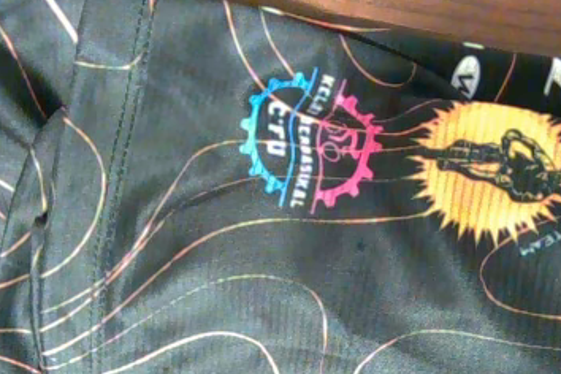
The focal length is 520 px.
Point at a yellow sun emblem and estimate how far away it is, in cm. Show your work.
Pixel: (492, 152)
Edges: (481, 237), (503, 104)
Apparent size = √((503 − 481)² + (237 − 104)²) = 135 px
Actual size ≈ 3.3 cm
Depth = focal length × actual size ÷ apparent size = 520 × 3.3 ÷ 135 = 12.7 cm
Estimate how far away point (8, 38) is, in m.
0.16
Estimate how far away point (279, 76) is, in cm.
14.6
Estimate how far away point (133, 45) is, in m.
0.14
